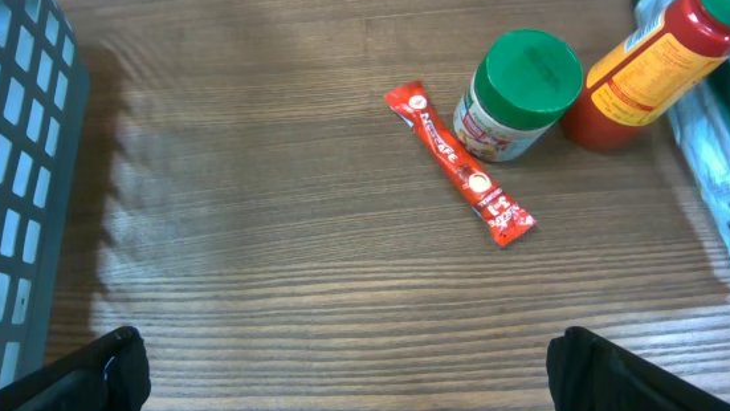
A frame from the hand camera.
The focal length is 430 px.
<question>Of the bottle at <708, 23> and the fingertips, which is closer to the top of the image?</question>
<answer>The bottle at <708, 23>.</answer>
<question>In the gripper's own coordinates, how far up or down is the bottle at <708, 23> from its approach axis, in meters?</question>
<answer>Up 0.055 meters.</answer>
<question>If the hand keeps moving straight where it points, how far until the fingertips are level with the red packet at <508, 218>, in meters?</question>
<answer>0.214 meters.</answer>
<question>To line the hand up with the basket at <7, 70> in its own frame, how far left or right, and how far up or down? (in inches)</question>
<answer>Left 7.8 inches, up 1.2 inches.</answer>
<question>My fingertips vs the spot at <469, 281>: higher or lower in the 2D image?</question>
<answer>Lower.</answer>
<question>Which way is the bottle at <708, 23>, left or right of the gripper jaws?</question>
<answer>Right.</answer>
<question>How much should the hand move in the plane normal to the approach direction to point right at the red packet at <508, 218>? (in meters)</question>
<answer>Right 0.116 meters, down 0.085 meters.</answer>
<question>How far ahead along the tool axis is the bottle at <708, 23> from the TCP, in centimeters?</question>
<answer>18.4 centimeters.</answer>
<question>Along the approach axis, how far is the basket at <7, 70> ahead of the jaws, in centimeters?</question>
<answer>17.7 centimeters.</answer>
